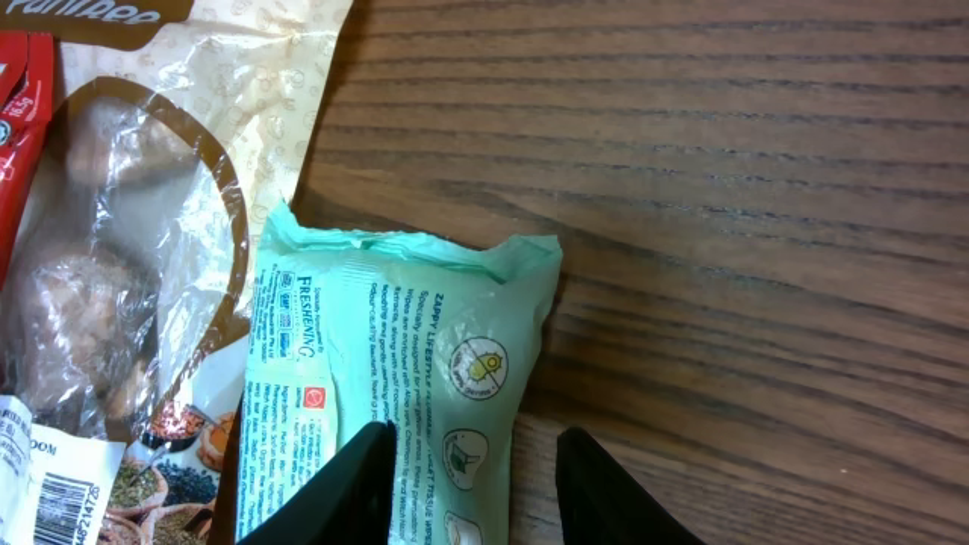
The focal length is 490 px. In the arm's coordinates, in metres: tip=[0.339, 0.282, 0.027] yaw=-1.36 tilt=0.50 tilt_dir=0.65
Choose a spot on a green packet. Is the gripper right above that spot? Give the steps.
Green packet: pixel (395, 338)
Spot straight below the gripper: (490, 434)
Error right in the image ≈ -0.020 m
Error up in the image ≈ 0.020 m
Image right, in the arm's axes = (cos(yaw), sin(yaw)) = (cos(-1.36), sin(-1.36)) = (0.209, -0.978)
Image up, in the arm's axes = (-sin(yaw), cos(yaw)) = (0.978, 0.209)
Move = error right × image right + error up × image up = -0.020 × (0.209, -0.978) + 0.020 × (0.978, 0.209) = (0.015, 0.024) m
Target = tip + move = (0.339, 0.282) + (0.015, 0.024) = (0.354, 0.306) m
Length of the move = √(0.015² + 0.024²) = 0.028 m
Lined up (within 0.02 m)? 0.028 ≥ 0.02, so no
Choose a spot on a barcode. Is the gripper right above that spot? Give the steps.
Barcode: pixel (65, 492)
Spot straight below the gripper: (490, 434)
Error right in the image ≈ -0.114 m
Error up in the image ≈ -0.024 m
Image right, in the arm's axes = (cos(yaw), sin(yaw)) = (cos(-1.36), sin(-1.36)) = (0.209, -0.978)
Image up, in the arm's axes = (-sin(yaw), cos(yaw)) = (0.978, 0.209)
Move = error right × image right + error up × image up = -0.114 × (0.209, -0.978) + (-0.024) × (0.978, 0.209) = (-0.047, 0.106) m
Target = tip + move = (0.339, 0.282) + (-0.047, 0.106) = (0.292, 0.388) m
Length of the move = √((-0.047)² + 0.106²) = 0.116 m
Lined up (within 0.02 m)? 0.116 ≥ 0.02, so no
